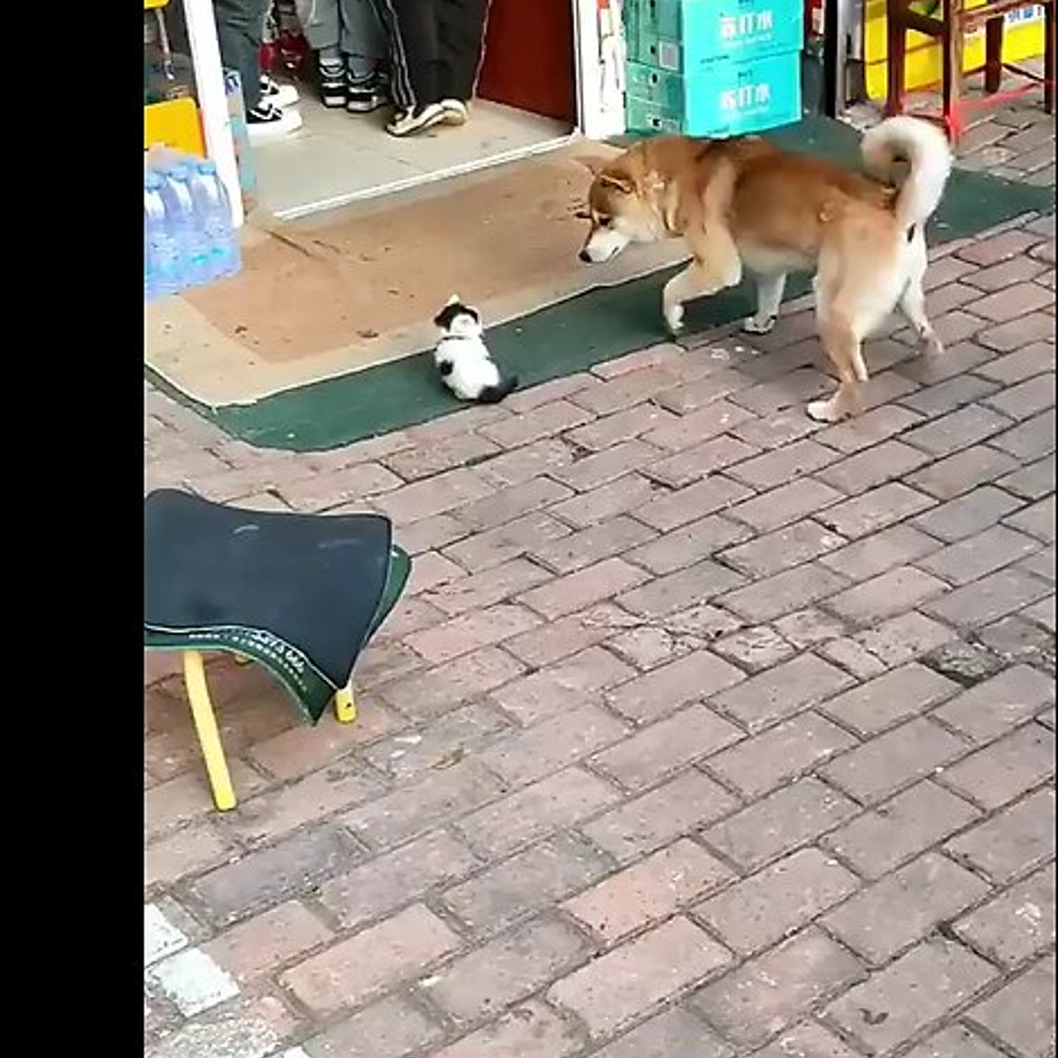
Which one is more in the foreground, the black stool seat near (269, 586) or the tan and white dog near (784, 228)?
Weighing the black stool seat near (269, 586) against the tan and white dog near (784, 228) for camera distance, the nearer is the black stool seat.

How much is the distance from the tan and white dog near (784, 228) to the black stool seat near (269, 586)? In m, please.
Measured point to point, the tan and white dog near (784, 228) and the black stool seat near (269, 586) are 1.606 m apart.

